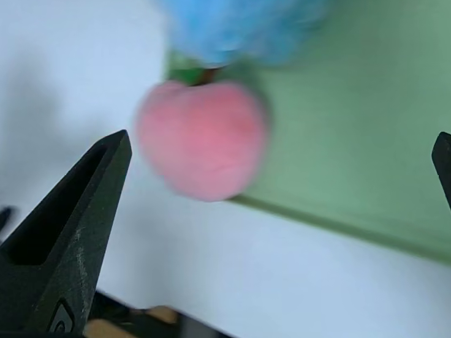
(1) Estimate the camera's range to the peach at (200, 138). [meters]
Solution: 0.304 meters
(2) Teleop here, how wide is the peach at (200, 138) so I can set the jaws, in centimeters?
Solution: 10.5 centimeters
